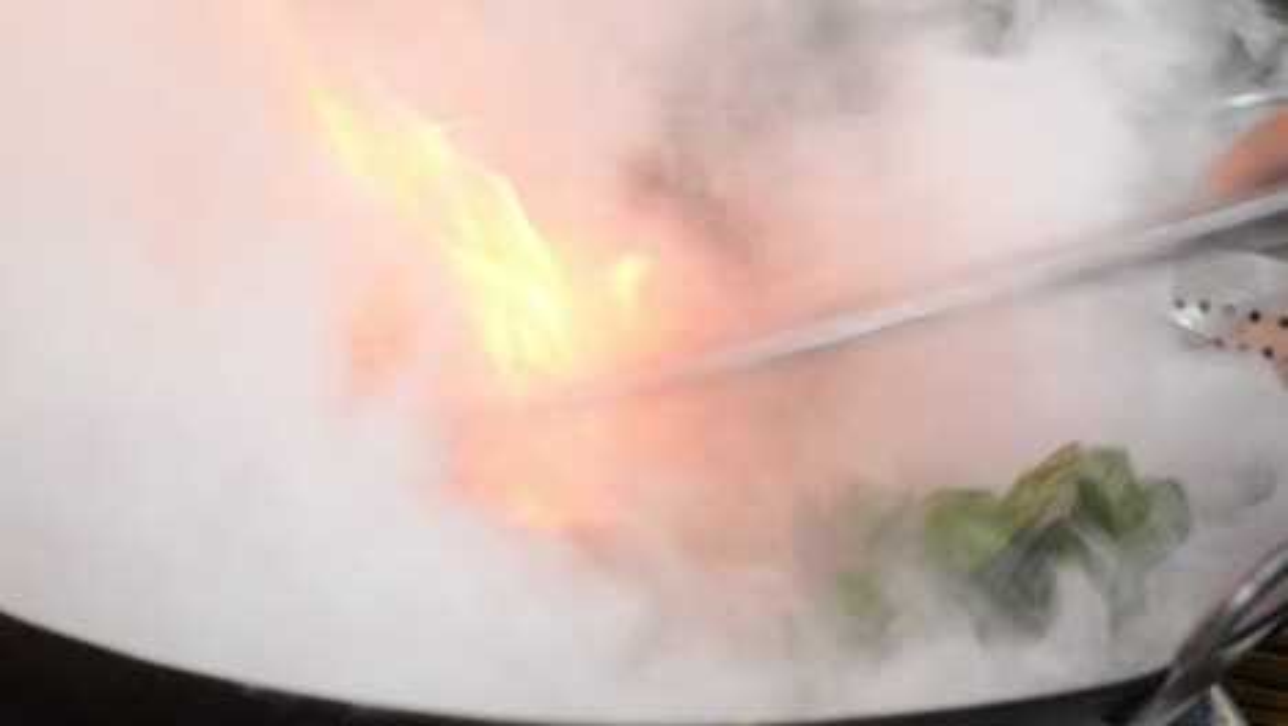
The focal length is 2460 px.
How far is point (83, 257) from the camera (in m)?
0.95
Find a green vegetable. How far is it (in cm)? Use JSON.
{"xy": [1025, 543], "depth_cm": 88.0}
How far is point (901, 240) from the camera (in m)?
0.95
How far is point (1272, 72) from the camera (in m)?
0.99
